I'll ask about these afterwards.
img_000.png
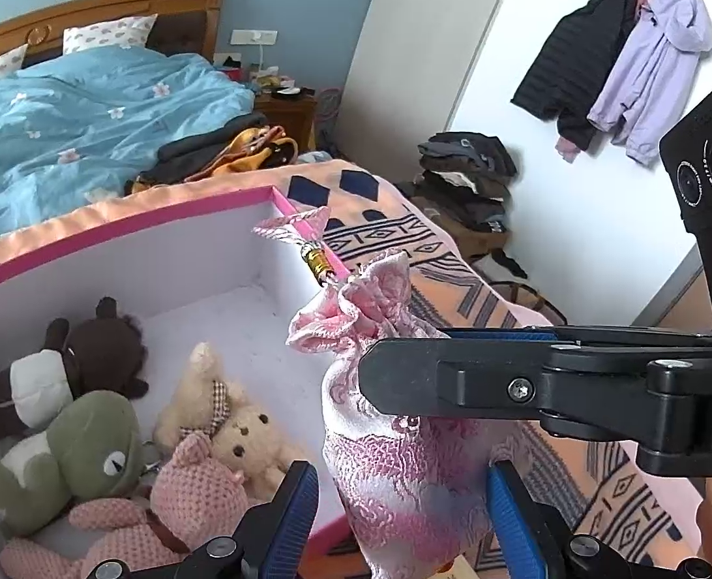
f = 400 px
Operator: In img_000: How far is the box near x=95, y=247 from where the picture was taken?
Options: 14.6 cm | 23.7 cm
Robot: 23.7 cm
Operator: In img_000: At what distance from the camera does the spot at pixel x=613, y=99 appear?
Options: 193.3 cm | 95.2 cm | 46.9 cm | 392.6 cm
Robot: 95.2 cm
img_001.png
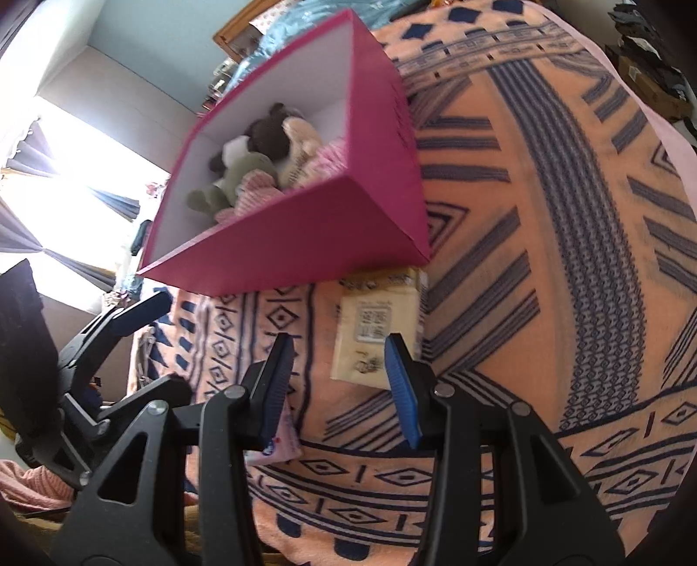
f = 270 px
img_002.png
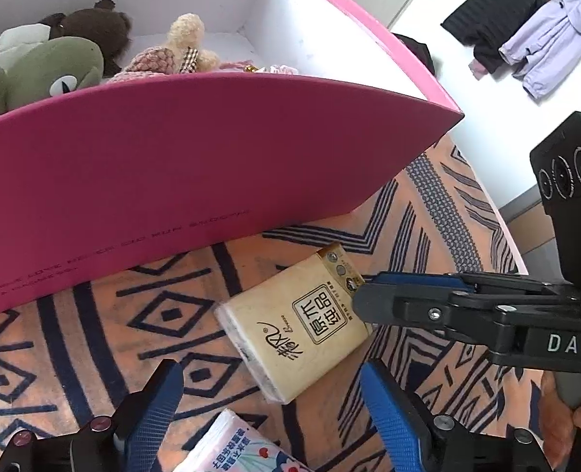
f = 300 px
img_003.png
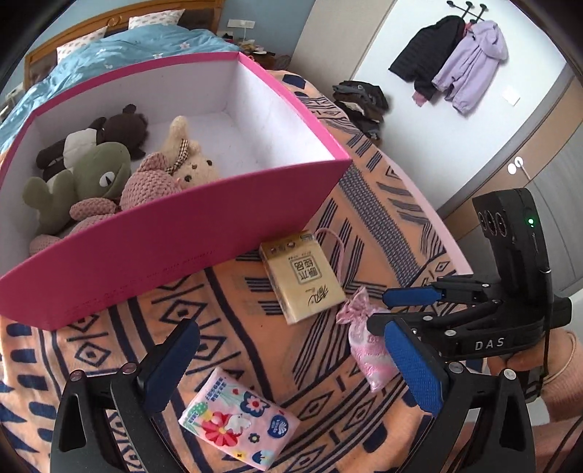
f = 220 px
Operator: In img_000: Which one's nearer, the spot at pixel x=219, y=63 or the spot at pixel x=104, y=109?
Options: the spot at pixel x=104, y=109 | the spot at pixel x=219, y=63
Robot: the spot at pixel x=104, y=109
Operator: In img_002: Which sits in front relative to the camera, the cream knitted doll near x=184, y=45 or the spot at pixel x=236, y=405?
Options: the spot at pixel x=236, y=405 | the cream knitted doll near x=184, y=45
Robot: the spot at pixel x=236, y=405
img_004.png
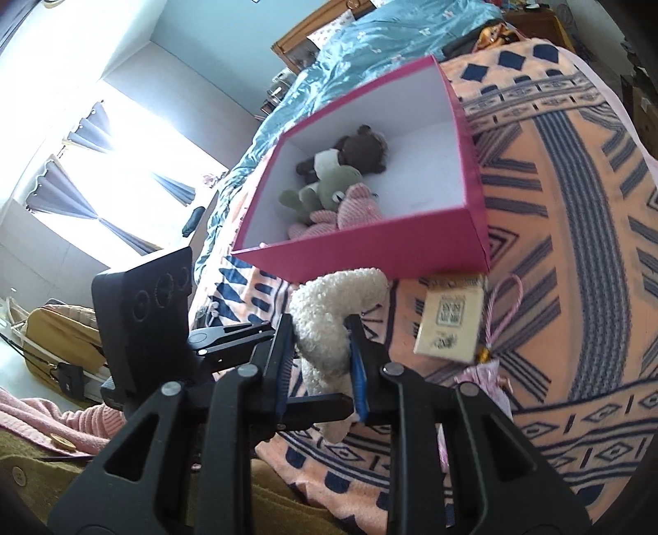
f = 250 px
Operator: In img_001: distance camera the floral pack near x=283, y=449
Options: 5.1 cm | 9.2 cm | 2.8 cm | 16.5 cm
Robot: 16.5 cm
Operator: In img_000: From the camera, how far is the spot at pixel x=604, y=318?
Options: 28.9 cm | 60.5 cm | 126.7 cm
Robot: 126.7 cm
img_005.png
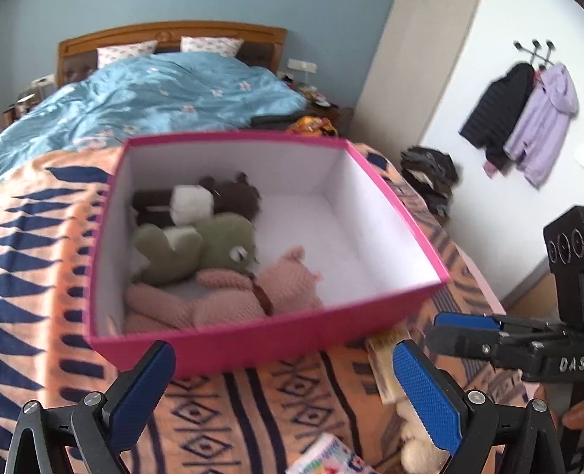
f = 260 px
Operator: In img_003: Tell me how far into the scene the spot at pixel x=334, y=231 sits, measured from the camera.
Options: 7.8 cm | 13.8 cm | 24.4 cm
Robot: 24.4 cm
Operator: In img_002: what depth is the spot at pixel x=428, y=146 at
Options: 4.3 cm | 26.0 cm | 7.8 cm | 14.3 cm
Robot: 14.3 cm
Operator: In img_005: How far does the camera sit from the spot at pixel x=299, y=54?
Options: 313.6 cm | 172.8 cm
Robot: 172.8 cm
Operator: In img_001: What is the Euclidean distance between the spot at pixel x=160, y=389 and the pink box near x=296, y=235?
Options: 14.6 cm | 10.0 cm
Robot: 10.0 cm
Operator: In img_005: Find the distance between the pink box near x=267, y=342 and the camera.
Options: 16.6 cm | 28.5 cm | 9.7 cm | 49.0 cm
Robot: 16.6 cm
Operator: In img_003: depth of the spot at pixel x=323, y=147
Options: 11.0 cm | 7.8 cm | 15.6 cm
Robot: 15.6 cm
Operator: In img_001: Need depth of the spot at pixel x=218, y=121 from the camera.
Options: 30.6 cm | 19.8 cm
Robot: 30.6 cm
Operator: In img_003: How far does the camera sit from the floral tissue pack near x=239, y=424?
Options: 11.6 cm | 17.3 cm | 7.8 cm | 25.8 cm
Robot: 11.6 cm
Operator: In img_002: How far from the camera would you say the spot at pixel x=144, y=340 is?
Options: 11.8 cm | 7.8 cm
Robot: 11.8 cm
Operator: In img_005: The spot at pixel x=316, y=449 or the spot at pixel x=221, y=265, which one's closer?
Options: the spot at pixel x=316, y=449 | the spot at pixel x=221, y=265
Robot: the spot at pixel x=316, y=449
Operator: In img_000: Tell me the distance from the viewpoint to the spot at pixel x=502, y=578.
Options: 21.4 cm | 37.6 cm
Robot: 21.4 cm
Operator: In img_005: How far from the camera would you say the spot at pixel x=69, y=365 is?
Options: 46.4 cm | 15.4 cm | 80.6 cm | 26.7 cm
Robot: 15.4 cm
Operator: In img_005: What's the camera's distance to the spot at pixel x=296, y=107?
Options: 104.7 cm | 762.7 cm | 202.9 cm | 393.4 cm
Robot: 104.7 cm
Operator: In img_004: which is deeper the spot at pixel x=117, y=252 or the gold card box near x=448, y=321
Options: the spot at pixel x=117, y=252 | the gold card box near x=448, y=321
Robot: the spot at pixel x=117, y=252
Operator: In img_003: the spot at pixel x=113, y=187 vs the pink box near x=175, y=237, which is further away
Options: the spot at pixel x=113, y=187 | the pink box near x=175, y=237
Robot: the spot at pixel x=113, y=187
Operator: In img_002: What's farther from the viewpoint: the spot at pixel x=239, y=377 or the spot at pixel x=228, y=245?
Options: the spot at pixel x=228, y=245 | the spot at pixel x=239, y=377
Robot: the spot at pixel x=228, y=245
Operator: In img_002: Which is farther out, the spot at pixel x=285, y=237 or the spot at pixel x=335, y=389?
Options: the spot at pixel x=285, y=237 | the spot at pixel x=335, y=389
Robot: the spot at pixel x=285, y=237
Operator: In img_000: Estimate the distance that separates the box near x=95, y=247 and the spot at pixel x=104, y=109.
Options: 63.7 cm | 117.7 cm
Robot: 117.7 cm
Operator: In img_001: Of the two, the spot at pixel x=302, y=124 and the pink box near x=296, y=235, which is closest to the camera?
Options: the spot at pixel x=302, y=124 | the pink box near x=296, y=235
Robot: the pink box near x=296, y=235
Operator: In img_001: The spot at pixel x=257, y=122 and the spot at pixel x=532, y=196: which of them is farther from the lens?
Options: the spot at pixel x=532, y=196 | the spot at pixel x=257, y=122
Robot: the spot at pixel x=257, y=122
